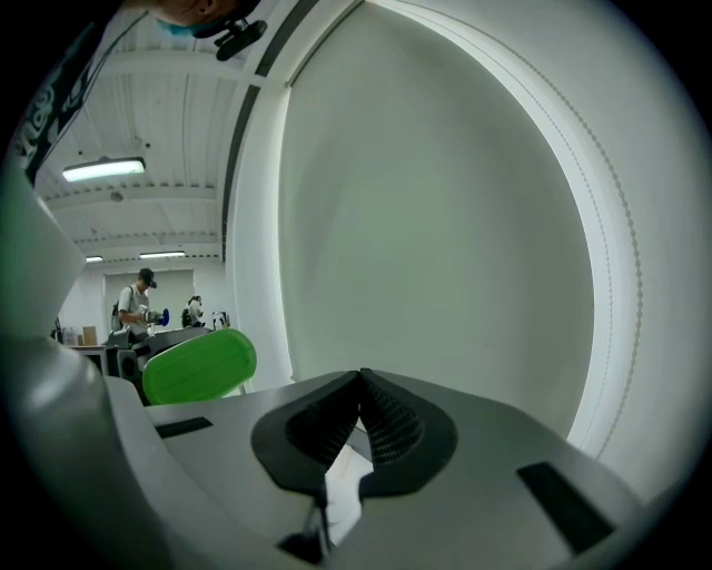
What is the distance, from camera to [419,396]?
0.228ft

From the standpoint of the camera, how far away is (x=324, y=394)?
75mm

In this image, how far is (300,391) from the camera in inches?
3.02

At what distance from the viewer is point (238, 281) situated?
23.48 inches

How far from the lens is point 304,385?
83 mm

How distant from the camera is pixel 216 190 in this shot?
6.919 ft

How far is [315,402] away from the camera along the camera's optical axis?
0.222 feet

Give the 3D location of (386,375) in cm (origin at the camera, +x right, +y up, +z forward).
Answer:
(1.8, -5.5, 9.5)

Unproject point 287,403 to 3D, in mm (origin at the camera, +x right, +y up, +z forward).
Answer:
(-32, -54, 65)

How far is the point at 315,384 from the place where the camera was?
0.279ft

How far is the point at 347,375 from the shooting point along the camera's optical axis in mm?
97
